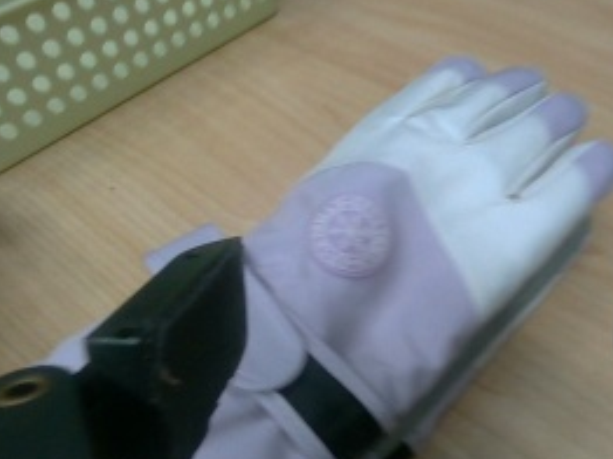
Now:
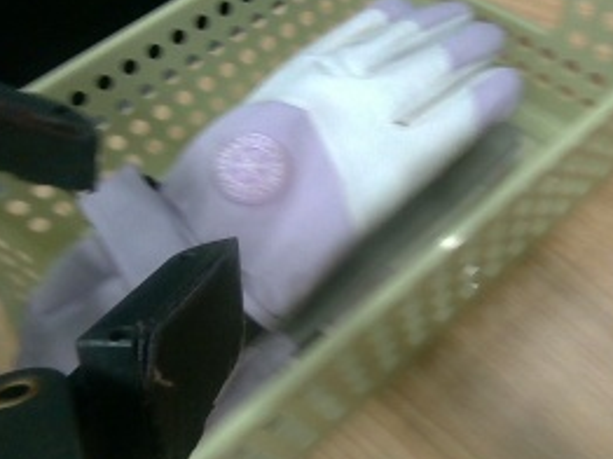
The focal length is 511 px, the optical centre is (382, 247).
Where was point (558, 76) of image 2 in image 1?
out of view
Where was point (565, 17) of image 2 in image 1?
out of view
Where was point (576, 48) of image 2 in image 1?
out of view
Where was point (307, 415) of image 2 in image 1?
[4, 102]
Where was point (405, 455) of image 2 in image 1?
[91, 155]
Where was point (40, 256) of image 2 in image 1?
out of view
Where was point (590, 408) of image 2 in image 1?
[216, 123]
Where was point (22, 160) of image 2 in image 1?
moved
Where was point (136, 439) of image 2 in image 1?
on the gripper
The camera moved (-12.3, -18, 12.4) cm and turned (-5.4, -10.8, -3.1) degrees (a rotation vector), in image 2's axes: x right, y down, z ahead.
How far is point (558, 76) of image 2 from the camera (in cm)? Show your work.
Same point in image 1: out of view, so can't triangulate
Depth ≈ 26.3 cm
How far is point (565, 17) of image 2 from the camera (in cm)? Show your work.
Same point in image 1: out of view, so can't triangulate
Depth ≈ 24.1 cm
